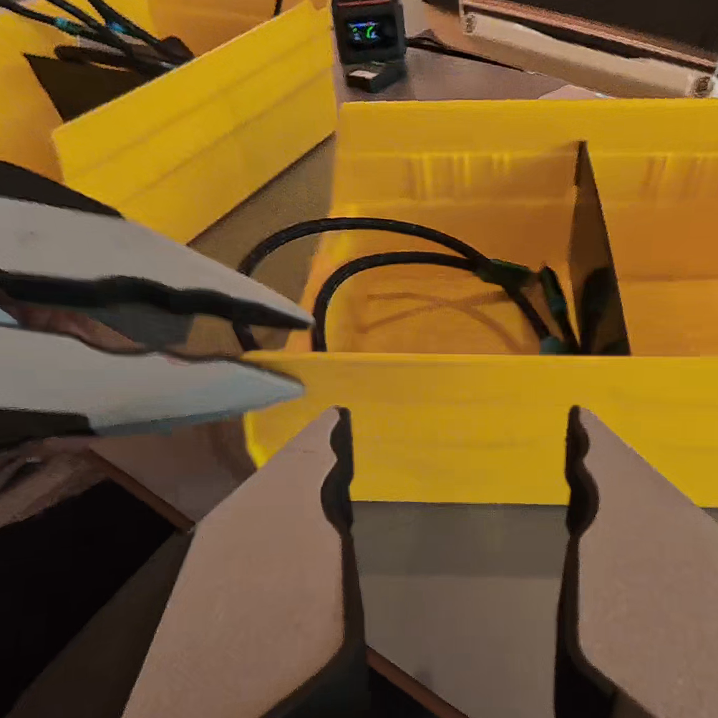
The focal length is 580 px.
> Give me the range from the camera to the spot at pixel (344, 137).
approximately 366 mm
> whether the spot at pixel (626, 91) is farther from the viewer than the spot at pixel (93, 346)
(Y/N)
Y
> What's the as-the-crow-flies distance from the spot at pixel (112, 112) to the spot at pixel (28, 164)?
approximately 218 mm
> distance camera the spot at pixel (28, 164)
approximately 573 mm
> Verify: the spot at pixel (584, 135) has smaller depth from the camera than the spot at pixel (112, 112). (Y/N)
Y
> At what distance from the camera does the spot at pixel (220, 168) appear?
approximately 482 mm
